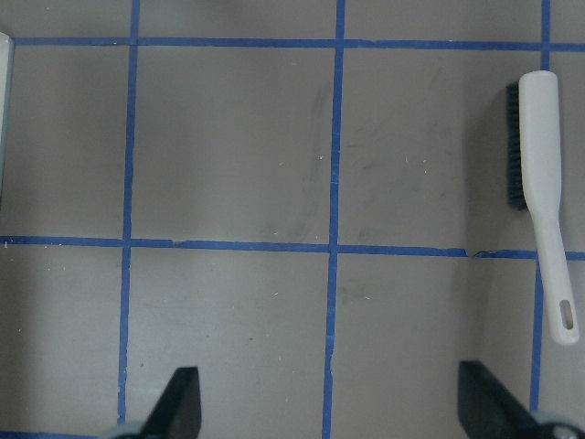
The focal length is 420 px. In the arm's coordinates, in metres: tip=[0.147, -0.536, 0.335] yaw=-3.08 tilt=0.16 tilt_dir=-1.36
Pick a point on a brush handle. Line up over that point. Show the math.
Brush handle: pixel (559, 301)
Going straight down, the gripper lands at: (315, 286)
Gap right in the picture ≈ 0.233 m
Gap up in the picture ≈ -0.010 m
Picture right, in the arm's axes = (cos(yaw), sin(yaw)) = (cos(-3.08), sin(-3.08)) = (-0.998, -0.062)
Picture up, in the arm's axes = (-sin(yaw), cos(yaw)) = (0.062, -0.998)
Move = gap right × picture right + gap up × picture up = 0.233 × (-0.998, -0.062) + (-0.010) × (0.062, -0.998) = (-0.233, -0.004) m
Target = tip + move = (0.147, -0.536) + (-0.233, -0.004) = (-0.086, -0.540) m
Distance to move = √((-0.233)² + (-0.004)²) = 0.233 m
Already lined up (within 0.02 m)? 0.233 ≥ 0.02, so no
